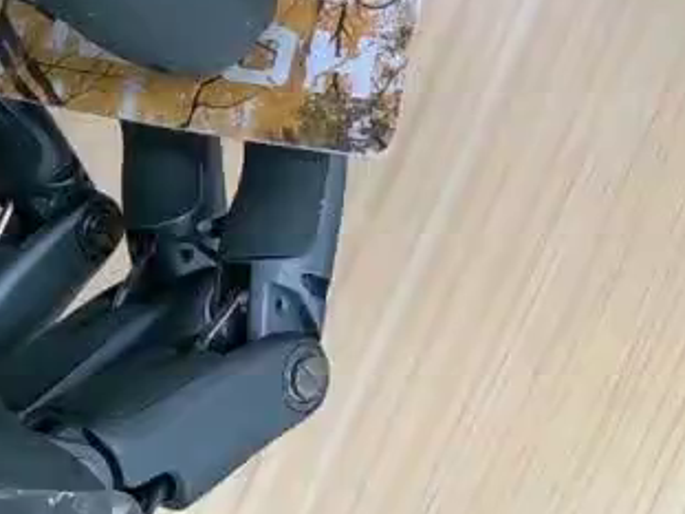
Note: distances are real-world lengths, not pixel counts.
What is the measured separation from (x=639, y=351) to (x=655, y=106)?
0.219 feet

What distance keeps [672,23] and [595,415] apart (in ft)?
0.35

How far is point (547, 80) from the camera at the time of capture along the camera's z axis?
237 mm

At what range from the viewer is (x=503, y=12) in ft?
0.74

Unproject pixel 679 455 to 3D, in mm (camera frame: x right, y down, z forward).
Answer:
(95, 56, 288)

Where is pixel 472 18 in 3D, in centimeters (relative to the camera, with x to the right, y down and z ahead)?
(3.0, -5.6, 22.3)

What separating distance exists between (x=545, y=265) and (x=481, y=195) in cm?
2.8

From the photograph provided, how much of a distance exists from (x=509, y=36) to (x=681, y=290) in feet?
0.30

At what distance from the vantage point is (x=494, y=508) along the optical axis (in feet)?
0.86

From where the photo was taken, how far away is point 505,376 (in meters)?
0.25

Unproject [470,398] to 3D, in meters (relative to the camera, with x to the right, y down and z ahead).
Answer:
(0.031, 0.035, 0.248)

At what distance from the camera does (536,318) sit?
9.94 inches

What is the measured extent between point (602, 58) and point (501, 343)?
0.249ft

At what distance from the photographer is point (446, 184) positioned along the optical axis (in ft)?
0.76

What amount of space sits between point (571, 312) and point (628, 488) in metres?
0.06

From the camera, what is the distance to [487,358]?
0.815ft

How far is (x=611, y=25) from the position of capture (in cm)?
24.2

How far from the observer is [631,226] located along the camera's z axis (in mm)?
260
